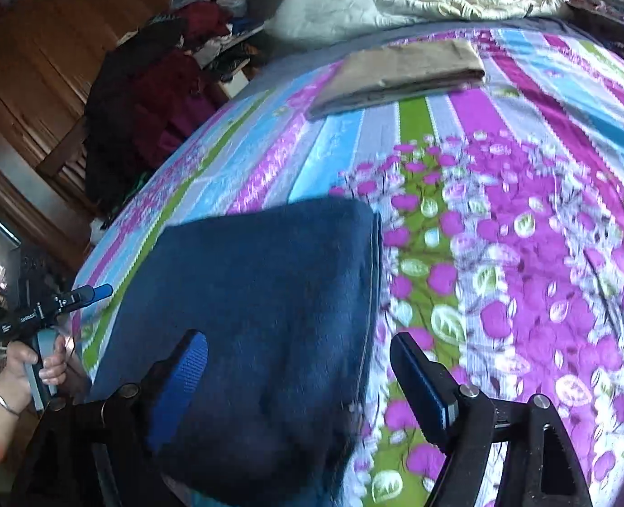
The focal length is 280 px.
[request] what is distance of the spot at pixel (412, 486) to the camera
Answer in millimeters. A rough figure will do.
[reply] 105 mm
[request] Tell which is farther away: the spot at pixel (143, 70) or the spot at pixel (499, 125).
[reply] the spot at pixel (143, 70)
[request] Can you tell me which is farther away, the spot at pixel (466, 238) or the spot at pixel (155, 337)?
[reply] the spot at pixel (155, 337)
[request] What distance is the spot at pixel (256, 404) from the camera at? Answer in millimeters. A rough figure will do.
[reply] 171 mm
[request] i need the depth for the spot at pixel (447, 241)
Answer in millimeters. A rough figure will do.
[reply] 208 mm
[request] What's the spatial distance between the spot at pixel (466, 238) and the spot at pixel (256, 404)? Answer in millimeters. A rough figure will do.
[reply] 202 mm
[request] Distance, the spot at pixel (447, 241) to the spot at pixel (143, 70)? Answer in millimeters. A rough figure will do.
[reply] 1458 mm
